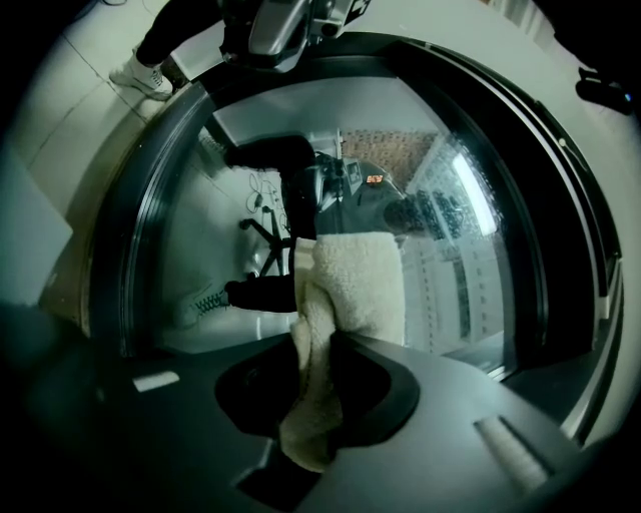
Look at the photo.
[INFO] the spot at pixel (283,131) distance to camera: 21 inches.
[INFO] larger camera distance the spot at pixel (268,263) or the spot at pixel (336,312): The spot at pixel (268,263).
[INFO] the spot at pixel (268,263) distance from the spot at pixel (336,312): 41 inches.
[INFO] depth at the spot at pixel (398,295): 4 inches.
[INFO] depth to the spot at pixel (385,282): 4 inches.
